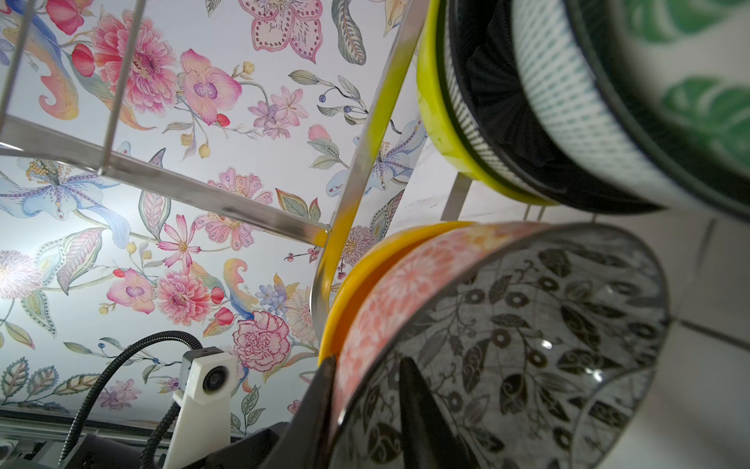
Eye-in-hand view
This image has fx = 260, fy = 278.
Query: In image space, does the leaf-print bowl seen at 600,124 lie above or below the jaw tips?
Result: above
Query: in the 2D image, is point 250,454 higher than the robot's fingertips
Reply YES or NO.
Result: NO
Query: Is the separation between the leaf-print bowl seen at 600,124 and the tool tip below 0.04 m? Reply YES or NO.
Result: NO
